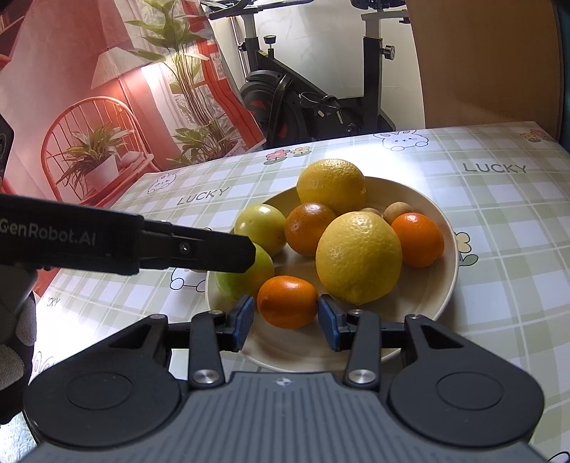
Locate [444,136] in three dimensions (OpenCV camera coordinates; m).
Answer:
(0.232, -0.143, 0.315)

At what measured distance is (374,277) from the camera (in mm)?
140

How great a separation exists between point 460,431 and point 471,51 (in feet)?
1.791

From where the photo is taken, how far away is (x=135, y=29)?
649 mm

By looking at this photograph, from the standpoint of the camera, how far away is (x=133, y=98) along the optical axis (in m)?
0.769

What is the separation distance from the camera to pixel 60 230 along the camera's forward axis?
0.210 feet

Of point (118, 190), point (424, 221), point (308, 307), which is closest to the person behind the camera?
point (308, 307)

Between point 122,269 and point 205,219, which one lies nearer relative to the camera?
point 122,269

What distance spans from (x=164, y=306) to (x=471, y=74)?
0.600 m

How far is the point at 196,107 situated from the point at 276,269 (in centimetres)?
104.4

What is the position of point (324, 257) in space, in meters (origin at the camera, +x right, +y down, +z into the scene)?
(0.024, 0.013, 0.158)

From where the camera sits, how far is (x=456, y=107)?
40.3 cm

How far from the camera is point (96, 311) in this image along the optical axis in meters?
0.259

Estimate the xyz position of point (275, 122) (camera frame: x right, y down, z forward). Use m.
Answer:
(-0.038, -0.518, 1.148)

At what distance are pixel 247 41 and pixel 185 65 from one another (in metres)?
0.296

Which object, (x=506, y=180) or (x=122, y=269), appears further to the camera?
(x=506, y=180)

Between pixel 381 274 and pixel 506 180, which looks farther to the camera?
pixel 506 180

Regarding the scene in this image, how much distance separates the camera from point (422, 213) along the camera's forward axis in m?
0.196

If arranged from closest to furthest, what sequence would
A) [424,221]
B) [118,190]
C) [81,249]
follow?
1. [81,249]
2. [424,221]
3. [118,190]

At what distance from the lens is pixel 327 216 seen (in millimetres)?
196

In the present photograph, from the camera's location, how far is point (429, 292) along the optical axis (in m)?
0.153

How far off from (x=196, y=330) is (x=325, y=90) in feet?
4.526

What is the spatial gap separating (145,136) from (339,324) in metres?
1.028
